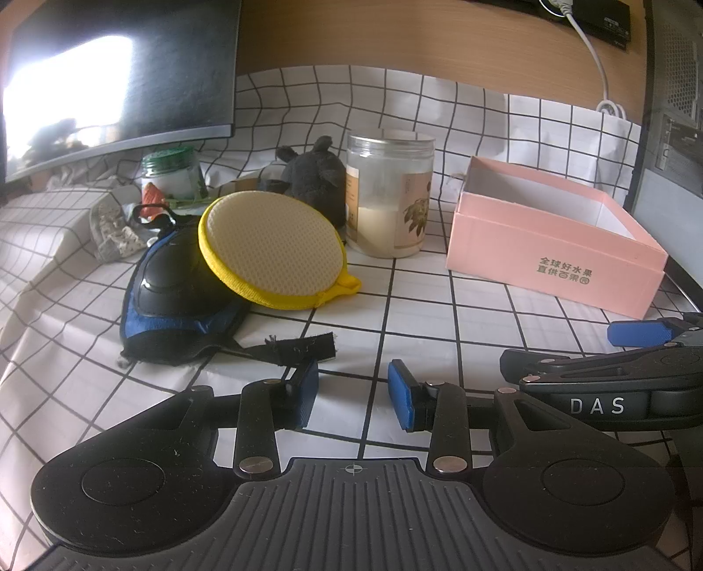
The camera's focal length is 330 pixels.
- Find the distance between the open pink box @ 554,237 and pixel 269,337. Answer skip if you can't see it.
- 21.5 cm
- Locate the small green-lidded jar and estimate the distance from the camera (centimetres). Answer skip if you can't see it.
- 169,171, 30.2 cm
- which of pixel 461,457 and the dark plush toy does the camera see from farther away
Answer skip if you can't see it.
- The dark plush toy
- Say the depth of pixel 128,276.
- 24.2 cm
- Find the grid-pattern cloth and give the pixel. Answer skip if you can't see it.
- 418,316
